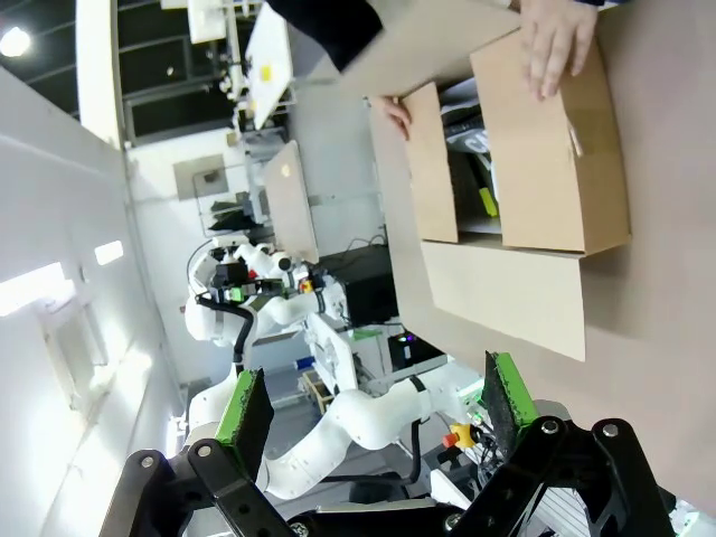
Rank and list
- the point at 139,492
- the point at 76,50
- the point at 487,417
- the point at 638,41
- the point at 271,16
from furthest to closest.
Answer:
1. the point at 76,50
2. the point at 271,16
3. the point at 487,417
4. the point at 638,41
5. the point at 139,492

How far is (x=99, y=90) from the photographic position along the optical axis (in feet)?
12.88

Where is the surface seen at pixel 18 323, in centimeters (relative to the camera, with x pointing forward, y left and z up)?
(175.1, 194.9, -26.7)

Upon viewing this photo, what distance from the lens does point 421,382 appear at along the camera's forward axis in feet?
3.30

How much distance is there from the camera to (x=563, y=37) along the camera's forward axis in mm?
303

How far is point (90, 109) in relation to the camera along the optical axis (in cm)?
395.0

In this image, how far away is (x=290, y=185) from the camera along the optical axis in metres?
2.02

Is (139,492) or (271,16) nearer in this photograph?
(139,492)

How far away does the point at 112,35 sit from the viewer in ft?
12.52

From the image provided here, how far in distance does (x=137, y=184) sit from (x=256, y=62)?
12.254 ft

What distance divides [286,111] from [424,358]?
12.443 ft

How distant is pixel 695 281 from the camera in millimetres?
333

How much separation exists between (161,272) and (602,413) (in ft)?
18.70

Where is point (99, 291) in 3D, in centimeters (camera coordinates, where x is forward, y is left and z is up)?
(326.1, 240.4, -13.2)

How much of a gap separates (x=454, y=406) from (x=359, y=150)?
7.963 feet

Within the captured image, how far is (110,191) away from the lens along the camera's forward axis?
4.13 meters

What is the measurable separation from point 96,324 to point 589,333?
3594 mm

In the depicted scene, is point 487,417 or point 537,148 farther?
point 487,417

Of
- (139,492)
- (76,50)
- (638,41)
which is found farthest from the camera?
(76,50)

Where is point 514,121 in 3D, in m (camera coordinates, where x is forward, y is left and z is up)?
(0.410, -0.173, 0.173)

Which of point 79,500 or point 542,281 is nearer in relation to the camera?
point 542,281

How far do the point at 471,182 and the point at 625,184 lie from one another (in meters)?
0.30

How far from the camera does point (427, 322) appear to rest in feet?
3.19
